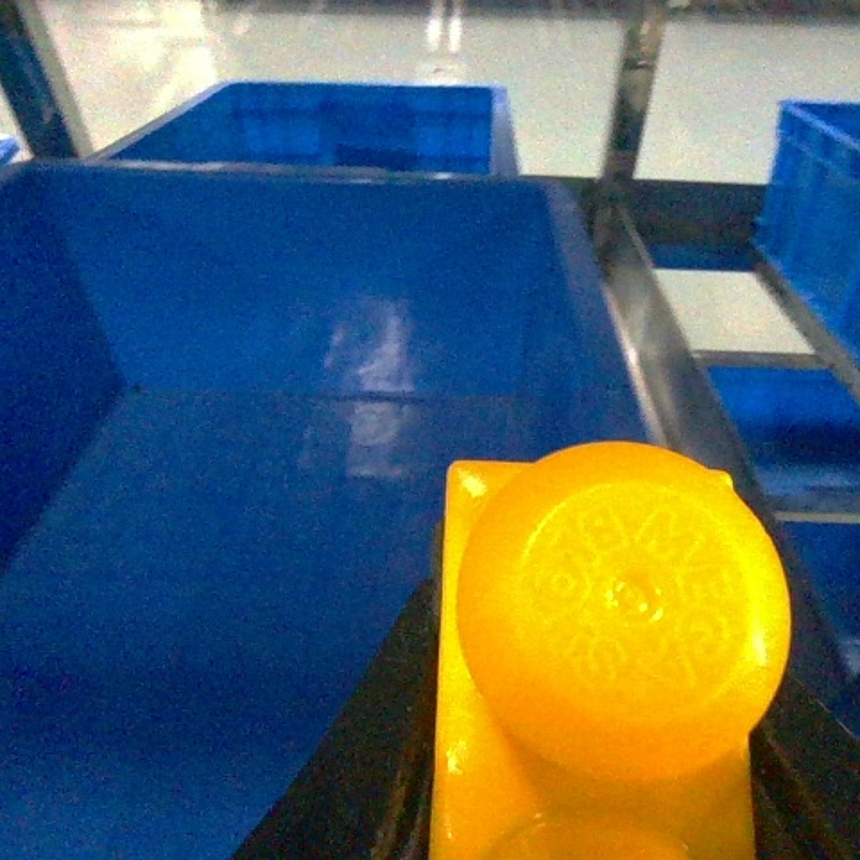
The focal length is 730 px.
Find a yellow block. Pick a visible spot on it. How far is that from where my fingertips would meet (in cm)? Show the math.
Where the fingertips would meet: pixel (548, 609), depth ~ 10.0 cm
Yellow block: pixel (619, 617), depth ~ 6.4 cm
Forward = object depth - fingertip depth = 6.4 - 10.0 = -3.6 cm
Right of the fingertips ~ 0.3 cm
Down from the fingertips ~ -0.7 cm
Total distance = sqrt(forward**2 + right**2 + down**2) = sqrt((-3.6)**2 + 0.3**2 + (-0.7)**2) = 3.7 cm
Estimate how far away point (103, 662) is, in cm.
37.5
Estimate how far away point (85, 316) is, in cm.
50.2
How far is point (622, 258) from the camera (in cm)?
81.0
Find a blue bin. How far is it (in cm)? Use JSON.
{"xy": [387, 126], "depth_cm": 85.5}
